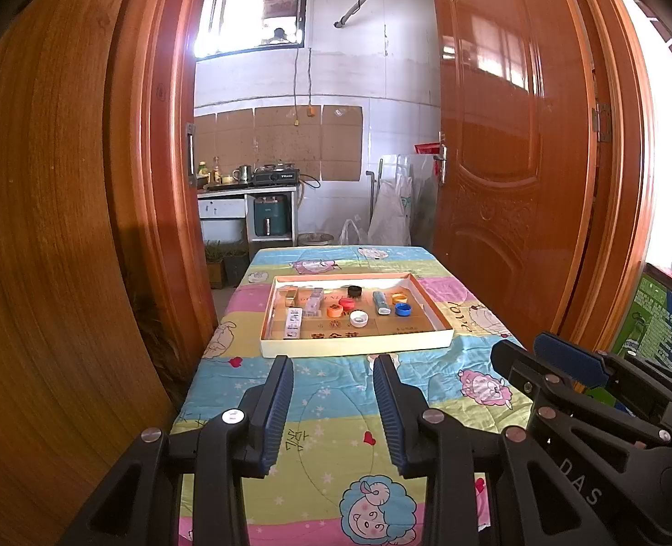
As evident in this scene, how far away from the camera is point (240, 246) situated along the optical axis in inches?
82.93

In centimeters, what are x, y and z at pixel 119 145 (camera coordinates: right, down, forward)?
(-25.6, -15.6, 23.3)

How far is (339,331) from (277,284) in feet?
0.656

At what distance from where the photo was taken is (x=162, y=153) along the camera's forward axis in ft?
0.934

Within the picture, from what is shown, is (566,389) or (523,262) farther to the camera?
(523,262)

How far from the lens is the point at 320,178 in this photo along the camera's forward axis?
226.2 centimetres

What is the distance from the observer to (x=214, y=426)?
6.9 cm

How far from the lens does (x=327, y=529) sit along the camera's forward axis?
170mm

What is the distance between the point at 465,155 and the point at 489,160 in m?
0.166

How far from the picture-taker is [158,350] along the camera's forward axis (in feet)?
0.960

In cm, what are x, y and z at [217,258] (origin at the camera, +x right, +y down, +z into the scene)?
(-91.8, -12.2, 203.8)

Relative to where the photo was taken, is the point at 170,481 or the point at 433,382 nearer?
the point at 170,481

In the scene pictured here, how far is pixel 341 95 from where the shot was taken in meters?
2.013

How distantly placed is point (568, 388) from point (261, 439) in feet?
0.375

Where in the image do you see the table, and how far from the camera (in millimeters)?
[338,410], 312 millimeters

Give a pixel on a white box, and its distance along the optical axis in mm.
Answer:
[293, 323], 455 mm

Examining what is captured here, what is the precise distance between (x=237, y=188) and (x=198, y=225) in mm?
1495

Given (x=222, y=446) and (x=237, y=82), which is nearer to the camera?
(x=222, y=446)

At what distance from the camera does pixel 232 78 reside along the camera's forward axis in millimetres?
1861
